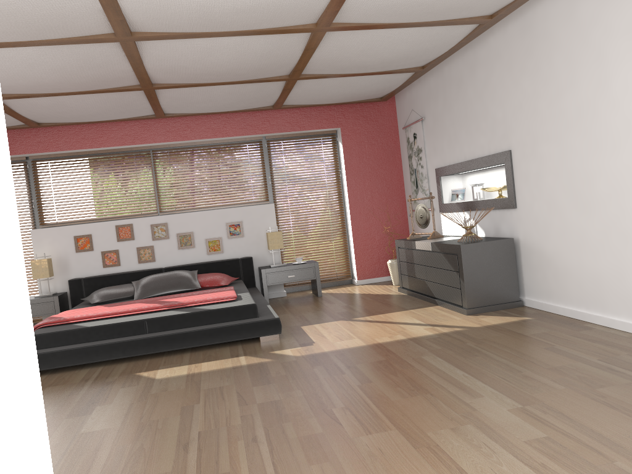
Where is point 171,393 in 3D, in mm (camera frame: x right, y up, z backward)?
(-898, -975, -3410)

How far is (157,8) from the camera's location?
3302mm

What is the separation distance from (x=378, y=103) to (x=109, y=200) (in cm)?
370

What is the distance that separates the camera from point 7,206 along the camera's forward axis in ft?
2.48

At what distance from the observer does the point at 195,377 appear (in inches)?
146

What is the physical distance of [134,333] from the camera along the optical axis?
4480 millimetres

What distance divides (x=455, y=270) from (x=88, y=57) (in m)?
3.44

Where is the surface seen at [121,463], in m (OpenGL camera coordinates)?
(-0.87, -1.01, -2.45)

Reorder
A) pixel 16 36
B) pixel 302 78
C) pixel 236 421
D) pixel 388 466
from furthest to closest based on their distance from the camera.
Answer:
pixel 302 78, pixel 16 36, pixel 236 421, pixel 388 466

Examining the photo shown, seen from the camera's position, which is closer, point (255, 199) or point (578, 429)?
point (578, 429)

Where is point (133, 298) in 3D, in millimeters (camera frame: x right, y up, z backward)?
(-2003, -674, -6010)

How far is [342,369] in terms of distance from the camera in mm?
3512

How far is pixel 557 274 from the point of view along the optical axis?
4.32 meters

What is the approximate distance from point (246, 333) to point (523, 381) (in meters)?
2.30

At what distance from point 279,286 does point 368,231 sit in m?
1.40

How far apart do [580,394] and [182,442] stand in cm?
193

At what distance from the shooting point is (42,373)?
4.32 meters

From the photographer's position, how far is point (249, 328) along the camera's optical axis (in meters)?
4.50

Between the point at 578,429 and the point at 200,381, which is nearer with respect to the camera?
the point at 578,429

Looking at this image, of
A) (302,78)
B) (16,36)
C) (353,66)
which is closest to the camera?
(16,36)

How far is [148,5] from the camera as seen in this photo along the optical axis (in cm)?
324

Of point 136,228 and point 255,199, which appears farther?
point 255,199

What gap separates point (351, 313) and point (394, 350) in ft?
5.18
